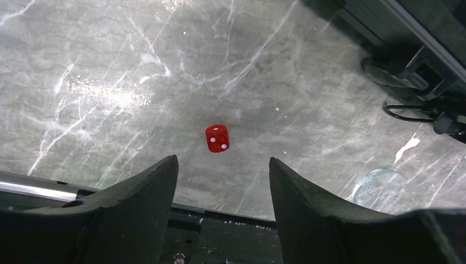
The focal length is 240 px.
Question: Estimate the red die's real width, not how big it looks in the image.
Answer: 18 millimeters

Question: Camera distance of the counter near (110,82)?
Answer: 175 millimeters

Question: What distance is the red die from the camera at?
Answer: 190 millimeters

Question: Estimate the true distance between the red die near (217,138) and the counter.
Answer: 90 millimeters

